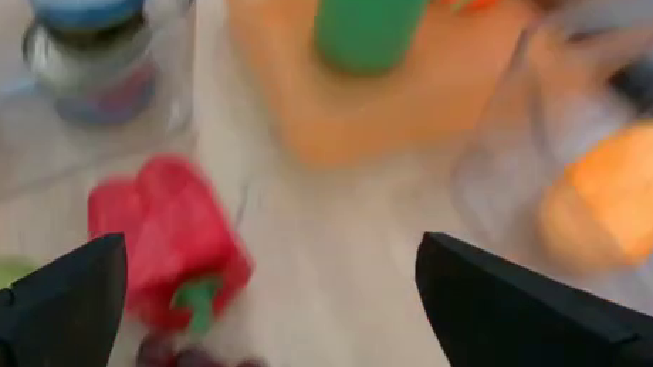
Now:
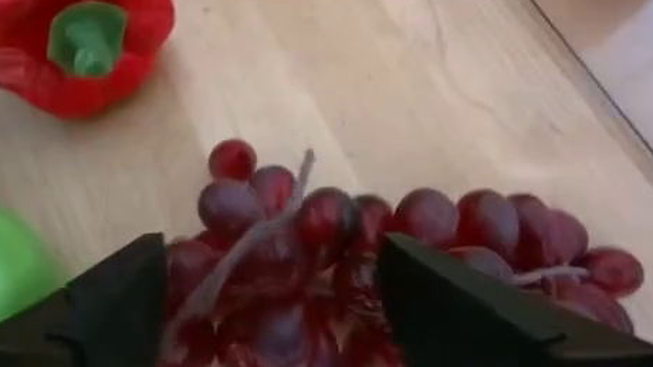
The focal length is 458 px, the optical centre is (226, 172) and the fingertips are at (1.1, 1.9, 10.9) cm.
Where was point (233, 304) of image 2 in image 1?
out of view
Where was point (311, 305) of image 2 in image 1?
out of view
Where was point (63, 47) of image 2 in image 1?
[180, 303]
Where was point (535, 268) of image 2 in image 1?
out of view
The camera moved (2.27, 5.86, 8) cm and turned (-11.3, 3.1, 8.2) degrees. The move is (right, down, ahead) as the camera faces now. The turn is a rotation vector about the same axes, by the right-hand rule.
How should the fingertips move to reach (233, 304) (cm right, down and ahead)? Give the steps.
Match in image 1: out of view, so can't triangulate
Depth by eye ≈ 11.6 cm
Right of the camera = (x − centre x) × depth / focal length = (233 − 226) × 11.6 / 458 = 0.2 cm
Down from the camera = (y − centre y) × depth / focal length = (304 − 172) × 11.6 / 458 = 3.3 cm
Offset = (right, down, depth) − fingertips = (0.2, 3.3, 11.6) − (1.1, 1.9, 10.9) = (-0.9, 1.4, 0.7) cm
Between the fingers? maybe
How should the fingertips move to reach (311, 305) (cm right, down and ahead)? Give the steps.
Match in image 1: out of view, so can't triangulate
Depth by eye ≈ 11.5 cm
Right of the camera = (x − centre x) × depth / focal length = (311 − 226) × 11.5 / 458 = 2.1 cm
Down from the camera = (y − centre y) × depth / focal length = (305 − 172) × 11.5 / 458 = 3.3 cm
Offset = (right, down, depth) − fingertips = (2.1, 3.3, 11.5) − (1.1, 1.9, 10.9) = (1.0, 1.4, 0.6) cm
Between the fingers? maybe
